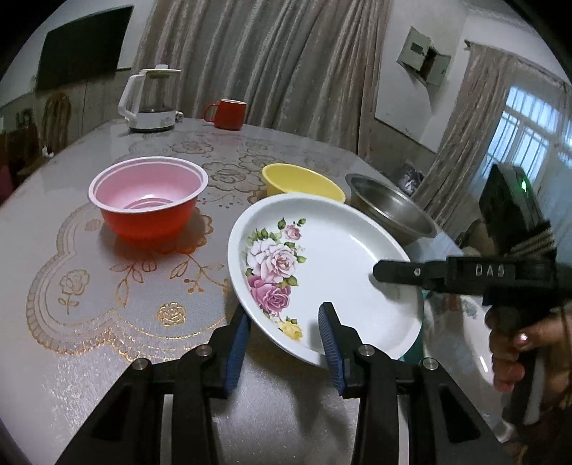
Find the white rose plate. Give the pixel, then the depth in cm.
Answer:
(333,272), 17.3 cm

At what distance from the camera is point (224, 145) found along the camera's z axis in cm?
44.5

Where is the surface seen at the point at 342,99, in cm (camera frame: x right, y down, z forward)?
(47.8, -122.8, 144.4)

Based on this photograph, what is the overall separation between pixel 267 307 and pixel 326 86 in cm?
192.7

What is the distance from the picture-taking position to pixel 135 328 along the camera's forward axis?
0.122 metres

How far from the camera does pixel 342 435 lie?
0.106 m

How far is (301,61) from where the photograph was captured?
4.201ft

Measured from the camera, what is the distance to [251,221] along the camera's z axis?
151mm

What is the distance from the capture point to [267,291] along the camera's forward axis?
138mm

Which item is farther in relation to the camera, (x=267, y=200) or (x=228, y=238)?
(x=228, y=238)

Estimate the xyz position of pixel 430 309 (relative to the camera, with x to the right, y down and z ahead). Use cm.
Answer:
(14.7, 6.0, 18.0)

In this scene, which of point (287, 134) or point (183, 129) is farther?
point (287, 134)

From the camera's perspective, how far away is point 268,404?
0.377 ft

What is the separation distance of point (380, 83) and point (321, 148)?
191.2 cm

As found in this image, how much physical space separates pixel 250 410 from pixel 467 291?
153 mm

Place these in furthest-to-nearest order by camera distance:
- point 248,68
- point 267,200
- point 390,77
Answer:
point 390,77
point 248,68
point 267,200

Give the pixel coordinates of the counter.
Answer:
(89, 286)

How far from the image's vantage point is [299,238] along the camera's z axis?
7.09 inches

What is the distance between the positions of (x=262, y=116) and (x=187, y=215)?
1.762 m
